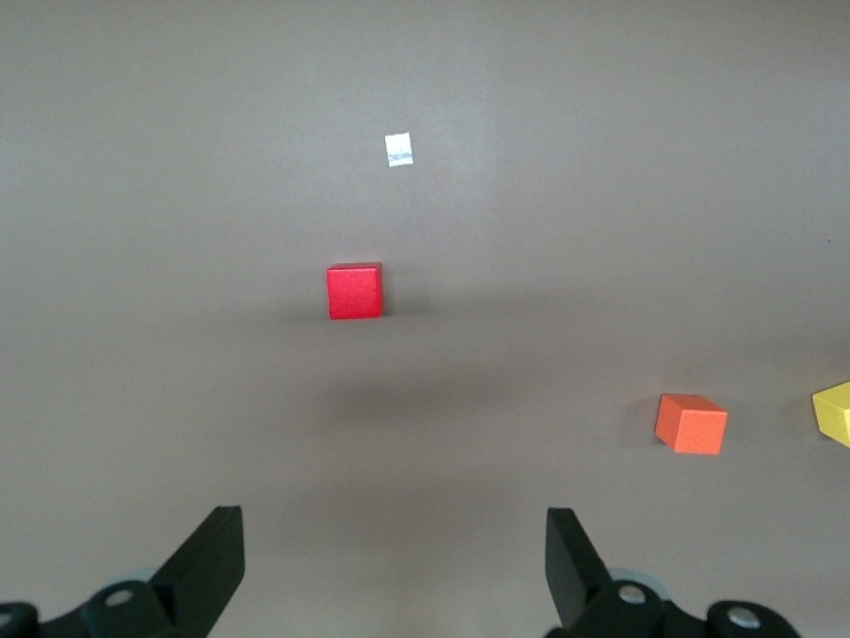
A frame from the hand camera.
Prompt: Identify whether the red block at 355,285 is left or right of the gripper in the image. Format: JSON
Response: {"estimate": "left"}

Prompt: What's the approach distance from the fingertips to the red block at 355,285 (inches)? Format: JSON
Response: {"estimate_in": 13.1}

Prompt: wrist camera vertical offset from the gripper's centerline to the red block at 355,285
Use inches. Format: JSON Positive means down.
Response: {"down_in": -2.8}

